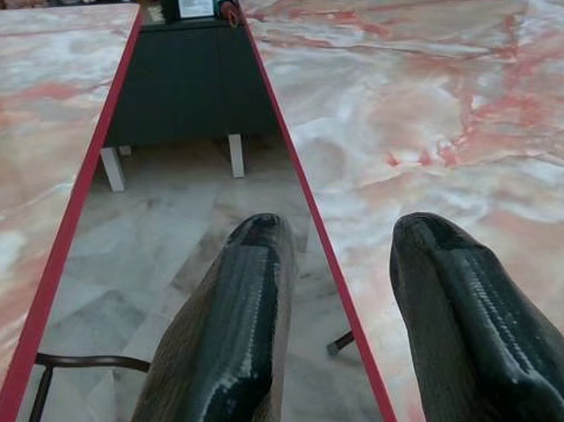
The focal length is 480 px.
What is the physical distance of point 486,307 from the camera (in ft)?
0.21

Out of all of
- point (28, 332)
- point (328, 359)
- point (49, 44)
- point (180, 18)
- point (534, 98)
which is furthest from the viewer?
point (180, 18)

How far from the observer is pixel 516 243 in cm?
25.1

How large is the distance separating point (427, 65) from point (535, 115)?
0.457ft

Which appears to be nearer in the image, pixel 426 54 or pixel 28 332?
pixel 28 332

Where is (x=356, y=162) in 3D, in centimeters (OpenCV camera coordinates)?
(5.3, -3.4, 32.8)

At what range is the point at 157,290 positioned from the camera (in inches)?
46.41

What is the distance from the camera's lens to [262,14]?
2.213 feet

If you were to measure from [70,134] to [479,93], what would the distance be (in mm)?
354

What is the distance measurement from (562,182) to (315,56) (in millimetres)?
302

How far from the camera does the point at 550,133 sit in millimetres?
346

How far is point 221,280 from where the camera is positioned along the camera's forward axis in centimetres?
7.0

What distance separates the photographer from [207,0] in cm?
119.5

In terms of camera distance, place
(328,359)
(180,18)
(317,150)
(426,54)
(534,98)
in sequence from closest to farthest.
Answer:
(317,150) → (534,98) → (426,54) → (328,359) → (180,18)

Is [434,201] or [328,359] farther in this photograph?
[328,359]

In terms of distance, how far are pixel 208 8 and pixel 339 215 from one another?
108.7 cm

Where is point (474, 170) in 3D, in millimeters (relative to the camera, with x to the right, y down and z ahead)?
(131, -27, 311)

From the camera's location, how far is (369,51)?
1.695 feet

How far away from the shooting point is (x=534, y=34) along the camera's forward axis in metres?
0.54

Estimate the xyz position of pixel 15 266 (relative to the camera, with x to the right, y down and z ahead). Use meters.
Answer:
(-0.144, 0.030, 0.264)

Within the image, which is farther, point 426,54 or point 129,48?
point 129,48

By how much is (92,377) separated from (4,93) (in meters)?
0.72

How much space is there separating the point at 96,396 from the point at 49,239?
2.665 ft
